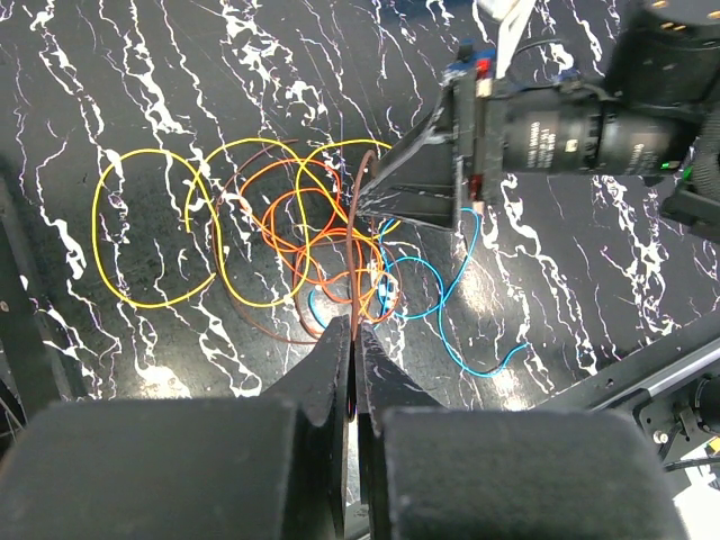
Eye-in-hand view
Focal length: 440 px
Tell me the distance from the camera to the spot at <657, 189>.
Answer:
525 mm
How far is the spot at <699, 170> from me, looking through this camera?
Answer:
233 mm
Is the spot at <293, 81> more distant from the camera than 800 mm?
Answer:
no
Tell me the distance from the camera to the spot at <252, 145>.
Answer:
411 mm
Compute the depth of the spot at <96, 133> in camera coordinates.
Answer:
379 mm
